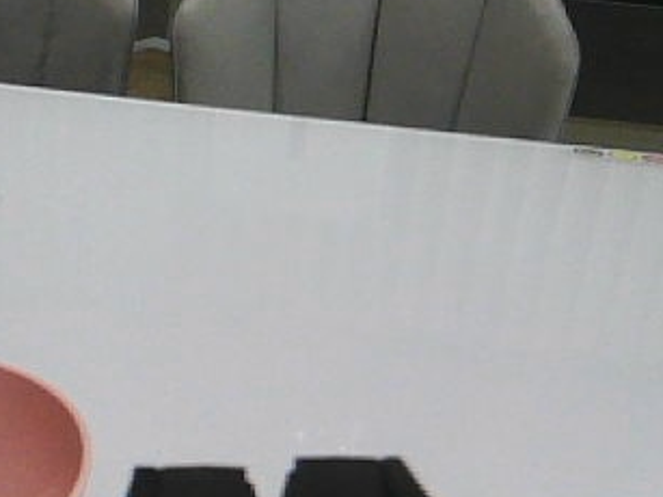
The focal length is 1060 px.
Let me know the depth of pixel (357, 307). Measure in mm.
597 mm, roughly.
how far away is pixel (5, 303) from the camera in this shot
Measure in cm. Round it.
Around 55 cm.
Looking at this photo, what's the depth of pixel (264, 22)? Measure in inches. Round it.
That's 51 in.
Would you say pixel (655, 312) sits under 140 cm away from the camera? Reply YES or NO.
YES
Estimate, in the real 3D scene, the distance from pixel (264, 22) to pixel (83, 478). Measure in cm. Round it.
That's roughly 102 cm.
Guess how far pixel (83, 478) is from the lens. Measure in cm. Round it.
The depth is 34 cm.
